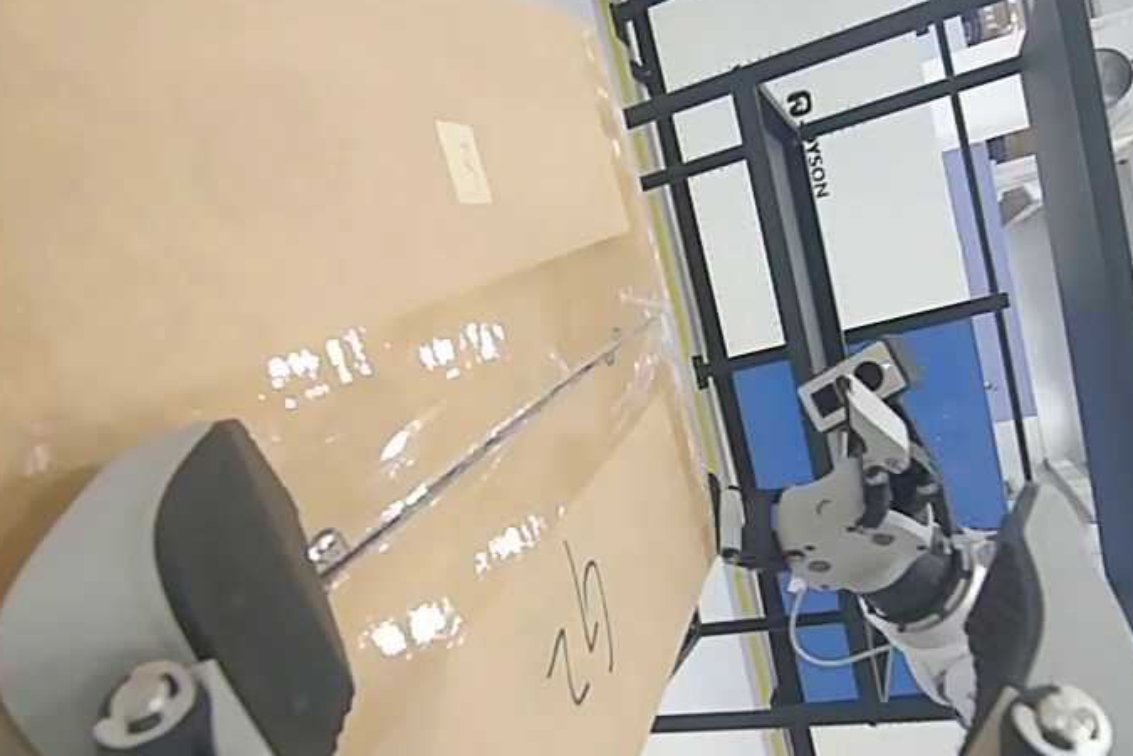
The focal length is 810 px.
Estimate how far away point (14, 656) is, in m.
0.076
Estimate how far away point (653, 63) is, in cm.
301.8
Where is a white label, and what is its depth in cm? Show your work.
Pixel: (462, 153)
Endpoints: (451, 122), (478, 204)
Size in pixels = sqrt((478 - 451)**2 + (204 - 122)**2) = 86 px
True size ~ 2.1 cm
Distance = focal length * true size / size in pixels = 810 * 2.1 / 86 = 19.8 cm
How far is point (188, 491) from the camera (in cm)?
8.4
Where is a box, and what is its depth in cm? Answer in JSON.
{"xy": [7, 141], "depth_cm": 9.5}
